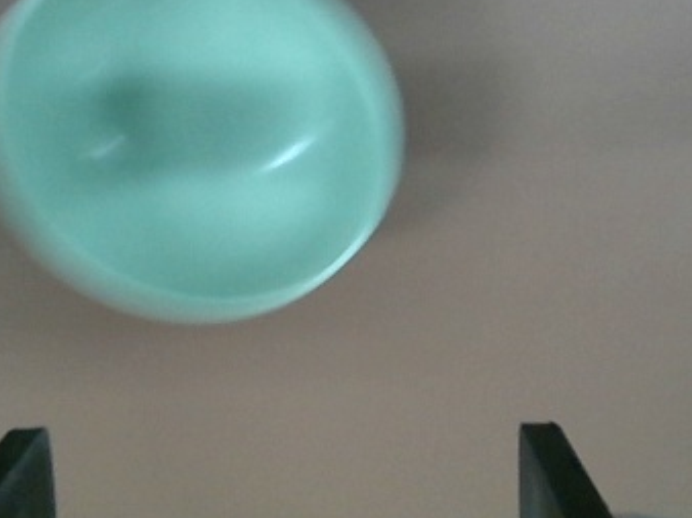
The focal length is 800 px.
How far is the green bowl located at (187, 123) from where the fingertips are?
166 mm
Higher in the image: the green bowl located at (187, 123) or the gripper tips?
the green bowl located at (187, 123)
